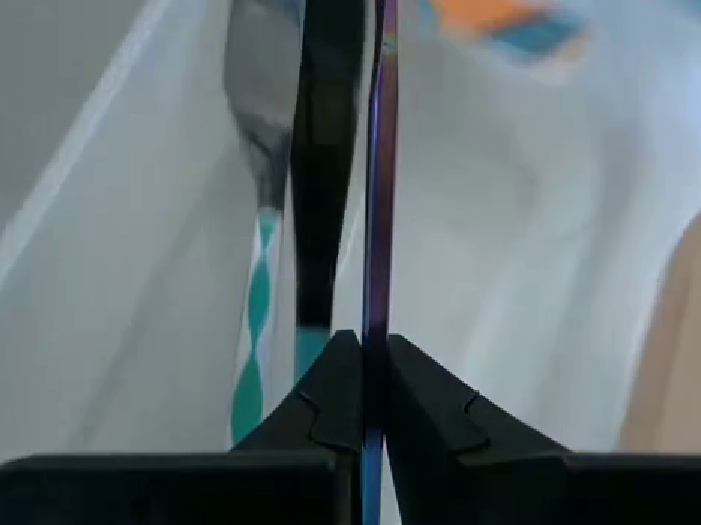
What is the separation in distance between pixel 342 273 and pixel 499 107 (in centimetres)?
9.5

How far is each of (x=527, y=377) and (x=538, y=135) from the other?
0.311 ft

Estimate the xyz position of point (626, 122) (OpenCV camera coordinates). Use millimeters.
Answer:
(112, -57, 203)

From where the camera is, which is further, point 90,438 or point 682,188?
point 682,188

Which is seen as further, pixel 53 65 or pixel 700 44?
pixel 700 44

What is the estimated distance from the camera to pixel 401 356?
9.2cm

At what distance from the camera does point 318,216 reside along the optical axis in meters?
0.12

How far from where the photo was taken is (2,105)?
17.5cm

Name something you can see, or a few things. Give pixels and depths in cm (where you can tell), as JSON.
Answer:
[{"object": "dark utensil", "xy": [326, 159], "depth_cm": 11.9}, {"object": "thin purplish utensil", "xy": [379, 174]}, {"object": "teal-striped handle", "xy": [251, 317], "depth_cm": 12.2}]

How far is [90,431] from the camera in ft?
0.49

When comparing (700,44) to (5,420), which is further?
(700,44)

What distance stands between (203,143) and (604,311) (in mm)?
161

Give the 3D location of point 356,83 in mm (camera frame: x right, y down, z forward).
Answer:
(1, -43, 118)

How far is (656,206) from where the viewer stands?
196mm

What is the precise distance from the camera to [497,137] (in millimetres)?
194

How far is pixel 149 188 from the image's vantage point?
0.566 ft

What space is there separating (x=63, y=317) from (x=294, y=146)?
0.339 ft

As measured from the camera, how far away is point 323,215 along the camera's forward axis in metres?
0.12
